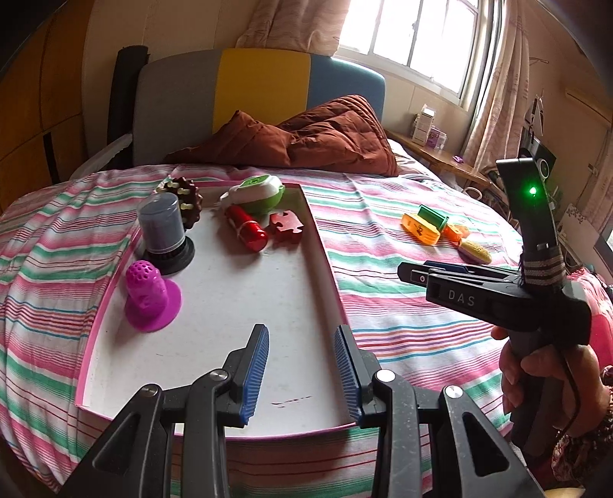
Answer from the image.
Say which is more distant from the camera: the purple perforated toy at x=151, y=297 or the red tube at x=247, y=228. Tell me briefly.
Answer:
It's the red tube.
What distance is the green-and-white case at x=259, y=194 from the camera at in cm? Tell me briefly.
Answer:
It's about 26.0 centimetres away.
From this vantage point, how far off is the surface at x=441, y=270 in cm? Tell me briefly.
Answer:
It's roughly 15.8 centimetres from the lens.
